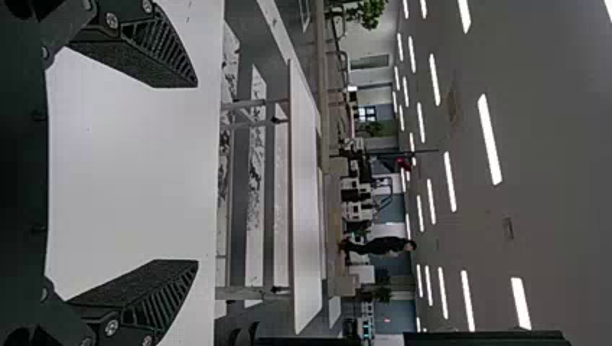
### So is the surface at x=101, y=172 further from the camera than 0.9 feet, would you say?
yes

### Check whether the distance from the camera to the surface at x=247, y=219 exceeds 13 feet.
no

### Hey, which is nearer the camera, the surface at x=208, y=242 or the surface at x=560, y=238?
the surface at x=208, y=242

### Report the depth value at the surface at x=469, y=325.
around 19.2 feet

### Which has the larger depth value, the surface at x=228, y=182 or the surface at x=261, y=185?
the surface at x=261, y=185

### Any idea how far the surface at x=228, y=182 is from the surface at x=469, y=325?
around 18.9 feet

